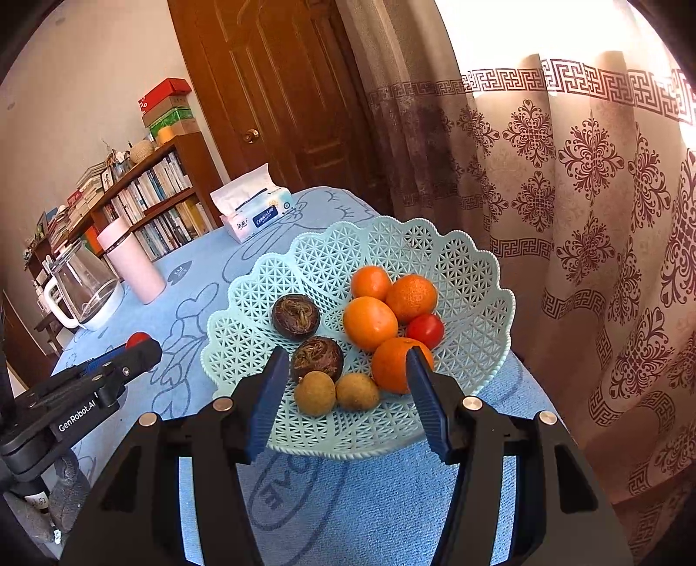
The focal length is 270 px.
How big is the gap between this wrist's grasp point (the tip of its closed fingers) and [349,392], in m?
0.036

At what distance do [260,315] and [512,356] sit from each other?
0.204 meters

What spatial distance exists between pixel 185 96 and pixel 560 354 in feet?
5.788

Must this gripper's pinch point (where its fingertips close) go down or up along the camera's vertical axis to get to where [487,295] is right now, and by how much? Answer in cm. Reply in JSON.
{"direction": "up", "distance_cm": 3.0}

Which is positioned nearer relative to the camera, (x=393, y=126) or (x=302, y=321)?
(x=302, y=321)

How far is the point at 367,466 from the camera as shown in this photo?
0.417ft

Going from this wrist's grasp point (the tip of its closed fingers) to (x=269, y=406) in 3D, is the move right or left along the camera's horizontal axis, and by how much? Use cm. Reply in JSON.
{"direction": "left", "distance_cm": 2.9}

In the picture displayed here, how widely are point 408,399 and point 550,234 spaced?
22.74 inches

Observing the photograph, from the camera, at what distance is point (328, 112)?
1.064m

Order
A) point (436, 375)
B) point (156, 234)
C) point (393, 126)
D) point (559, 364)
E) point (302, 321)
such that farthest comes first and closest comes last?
point (156, 234), point (393, 126), point (559, 364), point (302, 321), point (436, 375)

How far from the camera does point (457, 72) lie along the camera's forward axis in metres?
0.538

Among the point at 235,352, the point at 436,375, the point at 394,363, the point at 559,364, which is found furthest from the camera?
the point at 559,364

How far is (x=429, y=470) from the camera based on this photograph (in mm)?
114

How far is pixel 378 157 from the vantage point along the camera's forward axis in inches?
46.84

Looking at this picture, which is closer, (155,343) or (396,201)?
(155,343)

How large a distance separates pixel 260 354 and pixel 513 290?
660 mm

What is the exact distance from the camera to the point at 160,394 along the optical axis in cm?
21.5

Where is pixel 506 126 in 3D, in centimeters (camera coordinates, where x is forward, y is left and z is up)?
(39.0, -32.2, 31.6)

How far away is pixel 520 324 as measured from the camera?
647 millimetres

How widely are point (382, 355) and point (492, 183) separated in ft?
1.700

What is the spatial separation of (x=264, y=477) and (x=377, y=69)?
39.06 inches

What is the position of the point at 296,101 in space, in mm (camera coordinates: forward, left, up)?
(1022, 225, 858)

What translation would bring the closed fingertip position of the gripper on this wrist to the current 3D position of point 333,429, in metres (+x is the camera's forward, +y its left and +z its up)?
(0.007, 0.008, -0.046)

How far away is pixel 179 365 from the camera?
0.798 feet

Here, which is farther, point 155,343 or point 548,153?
point 548,153

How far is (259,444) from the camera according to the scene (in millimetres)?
72

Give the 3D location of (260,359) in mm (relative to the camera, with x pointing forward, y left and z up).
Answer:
(191, 64, -56)
